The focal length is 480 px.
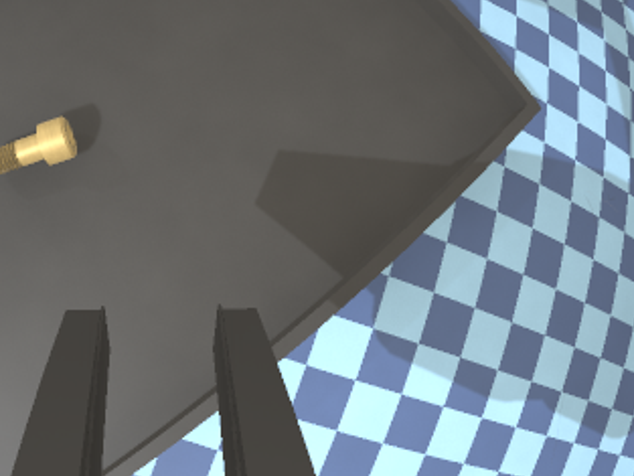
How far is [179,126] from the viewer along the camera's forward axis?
16.4 centimetres

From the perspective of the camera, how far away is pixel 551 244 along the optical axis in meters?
0.197

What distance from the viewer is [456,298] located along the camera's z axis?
0.184m

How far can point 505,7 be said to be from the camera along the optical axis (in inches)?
8.16

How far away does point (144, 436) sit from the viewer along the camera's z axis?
150 millimetres

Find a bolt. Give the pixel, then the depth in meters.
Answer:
(33, 148), 0.141 meters

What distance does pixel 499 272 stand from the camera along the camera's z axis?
0.189 m

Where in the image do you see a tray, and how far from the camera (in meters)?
(179, 191), 0.162 meters

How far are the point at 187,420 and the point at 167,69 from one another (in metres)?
0.125

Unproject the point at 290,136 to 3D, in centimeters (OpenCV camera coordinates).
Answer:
(-0.9, -3.6, 17.3)

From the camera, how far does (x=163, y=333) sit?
15.6 centimetres

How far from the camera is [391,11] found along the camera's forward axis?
189 mm

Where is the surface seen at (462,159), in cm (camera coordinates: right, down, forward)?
(5.9, -3.1, 18.7)
